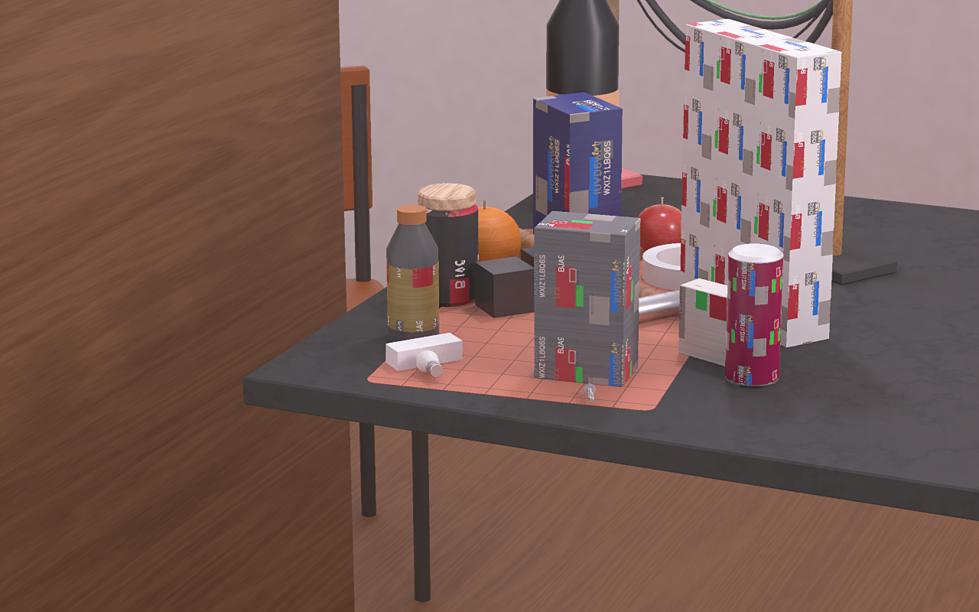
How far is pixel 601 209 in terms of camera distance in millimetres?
2649

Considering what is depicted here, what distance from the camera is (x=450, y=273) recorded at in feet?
8.041

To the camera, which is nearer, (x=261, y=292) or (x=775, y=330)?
(x=775, y=330)

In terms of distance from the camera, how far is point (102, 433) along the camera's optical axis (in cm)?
269.5

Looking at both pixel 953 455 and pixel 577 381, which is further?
pixel 577 381

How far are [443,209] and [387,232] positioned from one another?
2757 mm

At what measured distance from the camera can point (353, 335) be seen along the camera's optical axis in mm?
2383

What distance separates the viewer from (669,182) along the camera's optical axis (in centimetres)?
295.1

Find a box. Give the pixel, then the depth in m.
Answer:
[762, 162], 2.321 m

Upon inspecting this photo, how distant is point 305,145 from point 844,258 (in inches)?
32.80

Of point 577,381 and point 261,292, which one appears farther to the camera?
point 261,292

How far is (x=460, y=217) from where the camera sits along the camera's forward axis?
2.434m

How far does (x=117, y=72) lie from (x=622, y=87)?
8.943 feet

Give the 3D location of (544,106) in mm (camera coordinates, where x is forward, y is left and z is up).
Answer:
(2651, -64, 231)

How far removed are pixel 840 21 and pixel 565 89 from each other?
0.381 meters

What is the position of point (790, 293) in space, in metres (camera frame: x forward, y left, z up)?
(2.319, -0.306, 0.013)

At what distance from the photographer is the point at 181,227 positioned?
2803 millimetres

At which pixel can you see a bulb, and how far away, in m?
(429, 363), 2.249 m

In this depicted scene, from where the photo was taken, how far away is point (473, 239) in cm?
245.5
